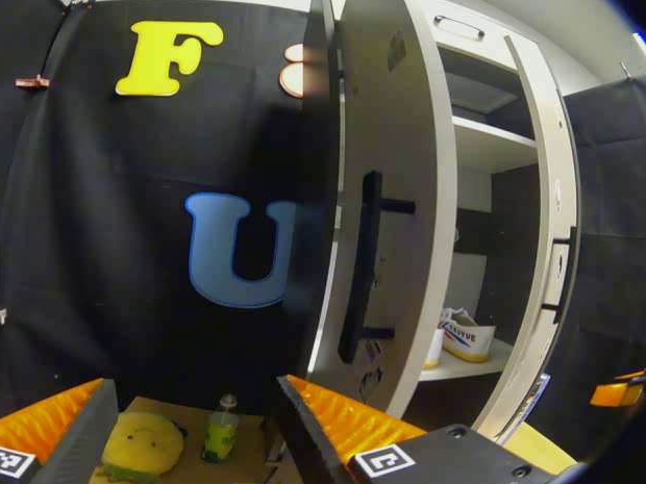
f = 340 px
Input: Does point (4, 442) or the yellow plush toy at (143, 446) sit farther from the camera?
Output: yellow plush toy at (143, 446)
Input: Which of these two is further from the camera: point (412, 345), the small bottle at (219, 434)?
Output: small bottle at (219, 434)
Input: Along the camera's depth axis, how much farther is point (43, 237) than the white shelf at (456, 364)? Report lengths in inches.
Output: 3.8
